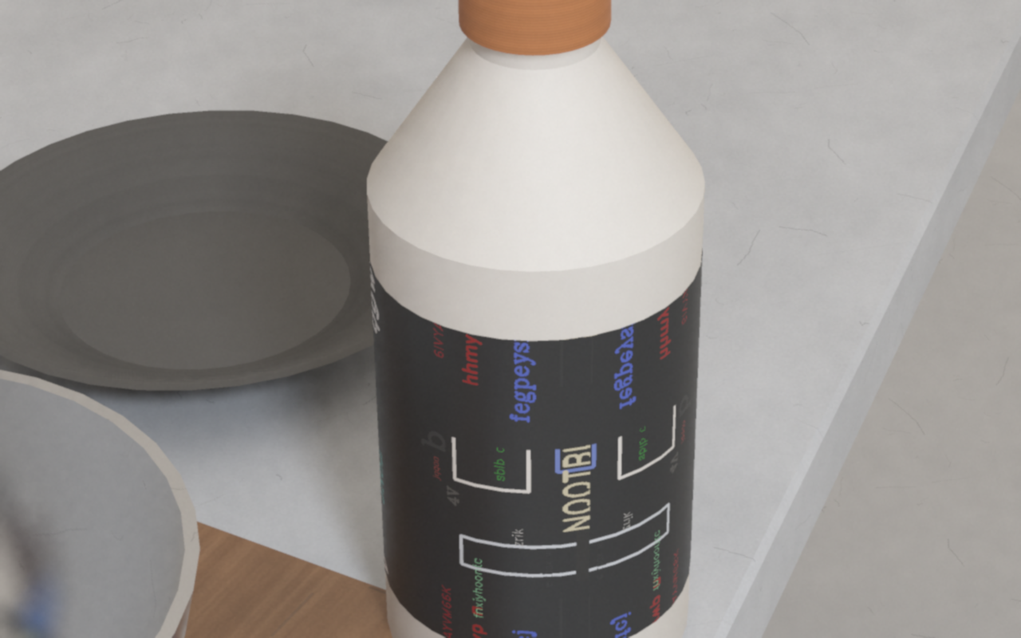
(1) Looking at this photo, what's the depth of the plate at pixel 188,250?
[a] 69.7 cm [b] 132.0 cm
Solution: a
(2) What's the range from the camera to point 443,192?
[a] 76.2 cm [b] 48.9 cm
Solution: b
(3) the depth at point 20,516?
[a] 56.0 cm [b] 15.6 cm [c] 29.6 cm
Solution: a
